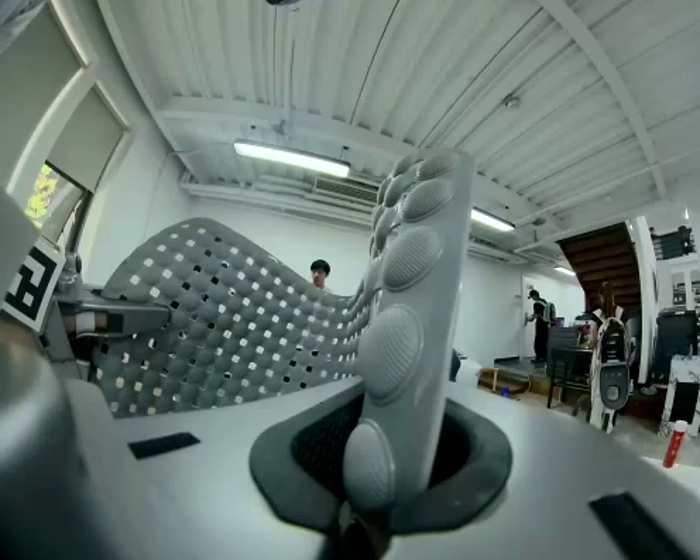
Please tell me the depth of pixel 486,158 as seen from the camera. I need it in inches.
~79.9in
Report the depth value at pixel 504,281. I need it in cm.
~308.0cm
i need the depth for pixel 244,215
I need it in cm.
~275.4cm
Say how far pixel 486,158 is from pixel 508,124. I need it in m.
~0.571m
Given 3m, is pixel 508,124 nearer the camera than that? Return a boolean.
true
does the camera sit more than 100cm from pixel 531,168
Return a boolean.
true
